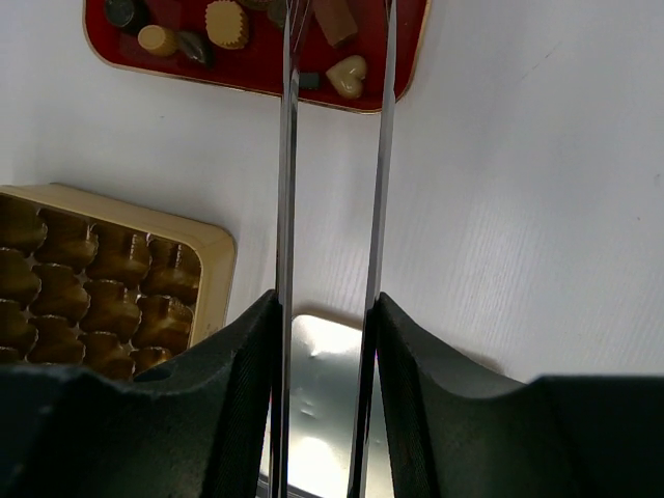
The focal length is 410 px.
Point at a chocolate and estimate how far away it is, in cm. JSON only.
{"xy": [126, 15], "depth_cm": 28.3}
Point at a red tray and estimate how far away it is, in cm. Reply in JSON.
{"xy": [252, 67], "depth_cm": 29.1}
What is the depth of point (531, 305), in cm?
29.9
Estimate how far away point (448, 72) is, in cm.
27.5
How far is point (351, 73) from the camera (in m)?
0.272
